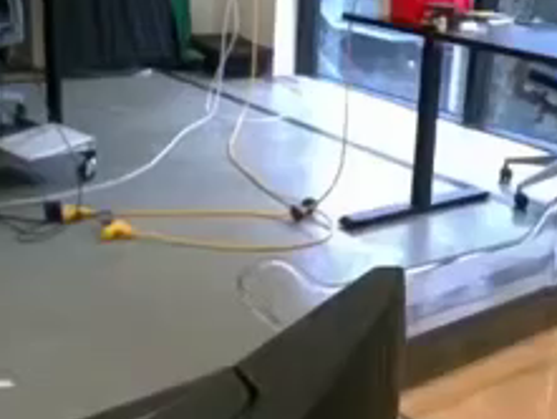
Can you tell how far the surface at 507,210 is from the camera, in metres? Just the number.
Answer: 3.274
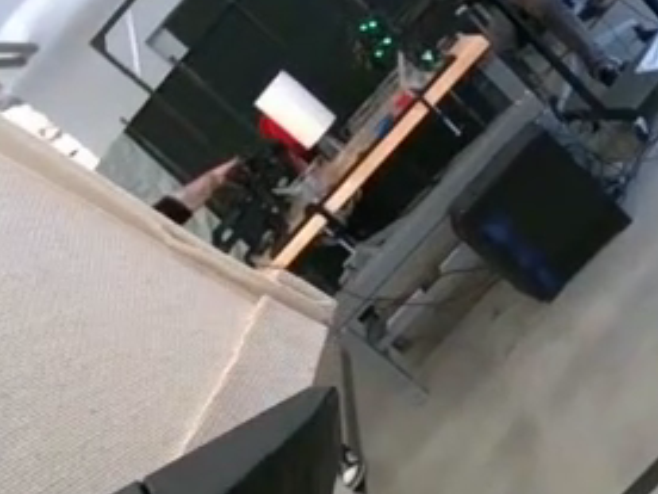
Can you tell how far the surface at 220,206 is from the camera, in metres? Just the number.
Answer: 3.266
